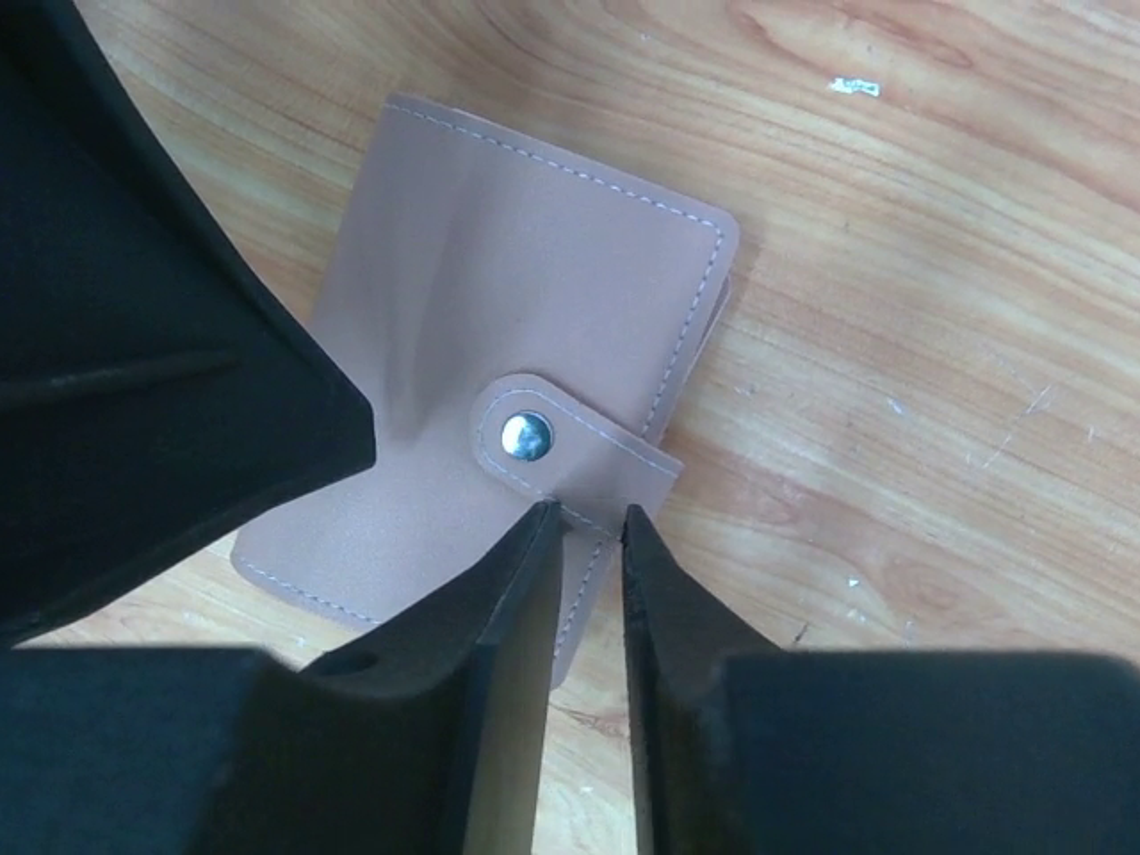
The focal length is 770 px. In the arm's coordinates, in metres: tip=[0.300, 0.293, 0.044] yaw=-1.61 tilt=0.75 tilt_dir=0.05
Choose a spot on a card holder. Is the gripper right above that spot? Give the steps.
Card holder: at (526, 293)
Spot straight below the gripper: (588, 518)
Gap right in the image ≈ -0.012 m
Gap up in the image ≈ 0.045 m
Image right, in the arm's axes = (cos(yaw), sin(yaw)) = (cos(-1.61), sin(-1.61)) = (-0.039, -0.999)
Image up, in the arm's axes = (-sin(yaw), cos(yaw)) = (0.999, -0.039)
Move = gap right * image right + gap up * image up = -0.012 * (-0.039, -0.999) + 0.045 * (0.999, -0.039) = (0.045, 0.010) m
Target = tip + move = (0.300, 0.293) + (0.045, 0.010) = (0.345, 0.303) m
Distance to move = sqrt(0.045^2 + 0.010^2) = 0.046 m
Lined up (within 0.02 m)? 0.046 >= 0.02, so no
